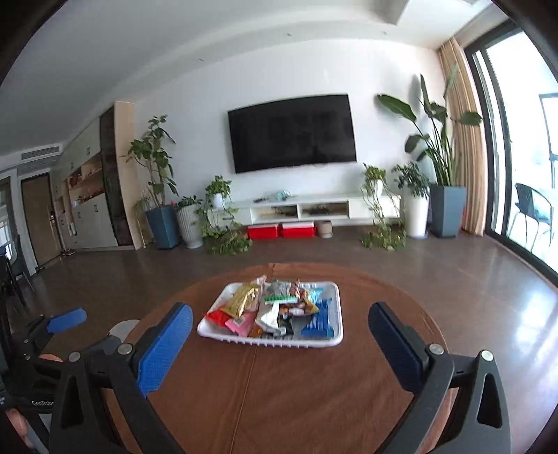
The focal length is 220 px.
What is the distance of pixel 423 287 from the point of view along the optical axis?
116.5 centimetres

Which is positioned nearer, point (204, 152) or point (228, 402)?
point (228, 402)

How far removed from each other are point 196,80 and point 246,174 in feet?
4.961

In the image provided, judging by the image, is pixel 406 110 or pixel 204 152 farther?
pixel 204 152

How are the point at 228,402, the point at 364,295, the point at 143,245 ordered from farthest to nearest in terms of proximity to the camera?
the point at 143,245, the point at 364,295, the point at 228,402

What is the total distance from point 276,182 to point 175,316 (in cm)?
234.1

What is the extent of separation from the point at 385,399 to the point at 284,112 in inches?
94.66

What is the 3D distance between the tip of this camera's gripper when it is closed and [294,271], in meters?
0.492

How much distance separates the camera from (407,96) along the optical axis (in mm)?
1668

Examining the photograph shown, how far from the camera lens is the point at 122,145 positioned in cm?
220.1

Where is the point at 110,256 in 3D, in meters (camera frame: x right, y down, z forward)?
(-2.644, 0.230, 2.538)

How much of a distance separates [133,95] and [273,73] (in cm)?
208.0

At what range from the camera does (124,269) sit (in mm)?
2079

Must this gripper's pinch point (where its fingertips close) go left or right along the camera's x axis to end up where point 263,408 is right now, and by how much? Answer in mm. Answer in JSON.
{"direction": "left", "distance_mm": 25}

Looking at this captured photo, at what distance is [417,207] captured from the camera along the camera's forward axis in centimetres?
175.6

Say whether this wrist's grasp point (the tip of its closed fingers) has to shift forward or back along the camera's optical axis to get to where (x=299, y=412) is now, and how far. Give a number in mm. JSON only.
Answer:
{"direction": "forward", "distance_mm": 90}

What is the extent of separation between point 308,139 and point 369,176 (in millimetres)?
740

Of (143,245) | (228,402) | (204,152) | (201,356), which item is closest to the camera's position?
(228,402)

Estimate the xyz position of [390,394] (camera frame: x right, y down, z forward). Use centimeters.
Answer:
(15.6, 21.8, 21.5)

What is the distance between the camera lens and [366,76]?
1.695 meters

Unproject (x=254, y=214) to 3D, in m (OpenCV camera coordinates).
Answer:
(-0.275, -0.292, 2.281)

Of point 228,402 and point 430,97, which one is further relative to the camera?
point 430,97

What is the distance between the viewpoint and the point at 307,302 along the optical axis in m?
0.387

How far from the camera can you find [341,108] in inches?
73.18

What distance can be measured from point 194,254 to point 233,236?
0.495 meters

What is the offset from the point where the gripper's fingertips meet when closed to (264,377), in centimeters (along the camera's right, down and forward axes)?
(-2.6, 17.8, 15.9)

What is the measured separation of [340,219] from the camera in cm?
234.1
